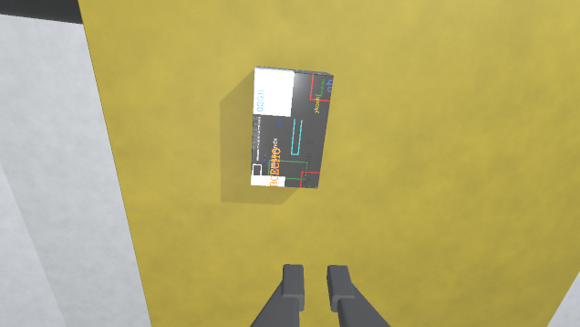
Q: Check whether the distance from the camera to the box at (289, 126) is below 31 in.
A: Yes
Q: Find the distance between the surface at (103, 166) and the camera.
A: 45.8 in
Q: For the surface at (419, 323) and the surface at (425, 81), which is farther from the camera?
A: The surface at (419, 323)
